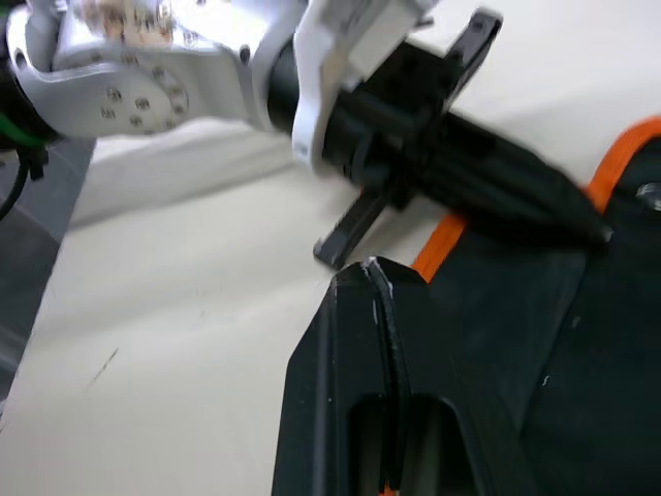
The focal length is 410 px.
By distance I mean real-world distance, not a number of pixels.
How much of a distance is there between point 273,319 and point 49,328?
11.3 cm

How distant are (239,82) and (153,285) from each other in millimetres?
100

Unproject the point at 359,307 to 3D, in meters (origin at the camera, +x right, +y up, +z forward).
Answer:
(0.005, -0.011, 0.071)

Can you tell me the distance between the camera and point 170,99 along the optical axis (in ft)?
0.558

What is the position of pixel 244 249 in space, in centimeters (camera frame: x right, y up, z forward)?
(-4.0, -0.3, 18.9)

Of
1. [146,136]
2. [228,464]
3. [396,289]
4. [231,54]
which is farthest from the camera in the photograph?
[146,136]

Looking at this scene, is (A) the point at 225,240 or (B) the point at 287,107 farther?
(A) the point at 225,240

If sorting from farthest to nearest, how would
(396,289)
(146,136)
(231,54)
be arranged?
(146,136) → (231,54) → (396,289)

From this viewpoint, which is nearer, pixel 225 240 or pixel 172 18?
pixel 172 18

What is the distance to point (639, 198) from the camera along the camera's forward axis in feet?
0.487

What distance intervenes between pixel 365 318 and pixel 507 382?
0.079 meters

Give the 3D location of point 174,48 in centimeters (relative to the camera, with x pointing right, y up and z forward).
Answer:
(-6.0, 7.5, 15.4)

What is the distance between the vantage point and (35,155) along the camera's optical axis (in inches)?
7.93

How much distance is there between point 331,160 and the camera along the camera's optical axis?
0.157 meters

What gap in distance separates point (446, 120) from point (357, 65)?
0.159 feet

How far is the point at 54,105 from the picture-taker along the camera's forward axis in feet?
0.557

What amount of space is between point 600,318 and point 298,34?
130mm

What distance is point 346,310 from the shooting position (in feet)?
0.230

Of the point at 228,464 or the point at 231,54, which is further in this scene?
the point at 231,54

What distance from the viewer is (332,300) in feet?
0.244

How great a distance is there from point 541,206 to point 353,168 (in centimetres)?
6.8

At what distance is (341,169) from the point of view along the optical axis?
6.21 inches

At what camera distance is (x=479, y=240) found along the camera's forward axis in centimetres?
15.6
